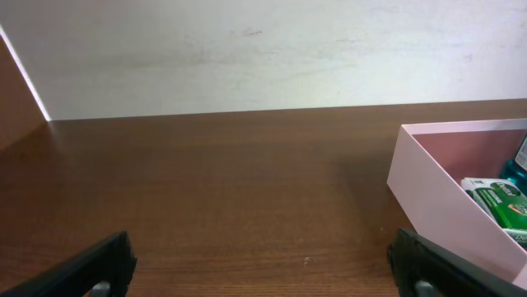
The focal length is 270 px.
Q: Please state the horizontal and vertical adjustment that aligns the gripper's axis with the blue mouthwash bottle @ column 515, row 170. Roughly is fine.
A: right: 32 cm, down: 10 cm
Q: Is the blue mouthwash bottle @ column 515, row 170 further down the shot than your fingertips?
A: no
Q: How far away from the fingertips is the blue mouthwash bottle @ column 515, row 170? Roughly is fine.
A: 40 cm
